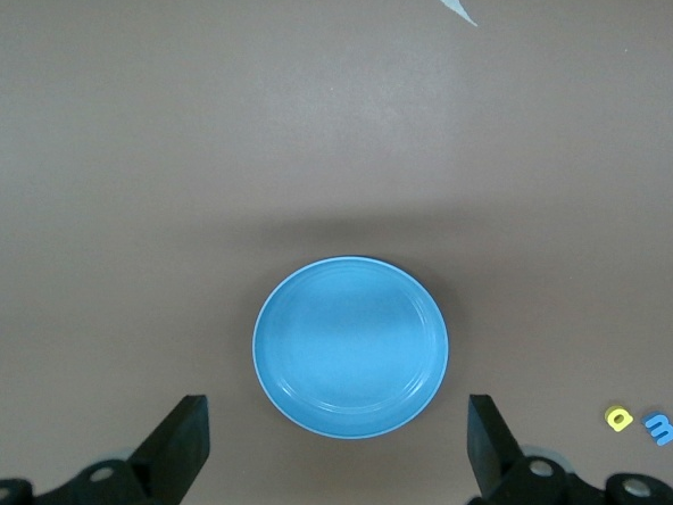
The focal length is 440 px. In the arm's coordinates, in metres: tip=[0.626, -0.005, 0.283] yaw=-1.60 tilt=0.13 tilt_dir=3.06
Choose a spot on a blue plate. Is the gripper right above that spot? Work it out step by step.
Blue plate: pixel (349, 338)
Going straight down, the gripper lands at: (358, 238)
Error right in the picture: about -0.012 m
Error up in the picture: about -0.105 m
Picture right, in the arm's axes = (cos(yaw), sin(yaw)) = (cos(-1.60), sin(-1.60)) = (-0.029, -1.000)
Picture up, in the arm's axes = (-sin(yaw), cos(yaw)) = (1.000, -0.029)
Move = error right * picture right + error up * picture up = -0.012 * (-0.029, -1.000) + (-0.105) * (1.000, -0.029) = (-0.105, 0.015) m
New position = tip + move = (0.626, -0.005) + (-0.105, 0.015) = (0.521, 0.010) m
Length of the move = sqrt((-0.105)^2 + 0.015^2) = 0.106 m
Lined up (within 0.02 m)? 0.106 >= 0.02, so no
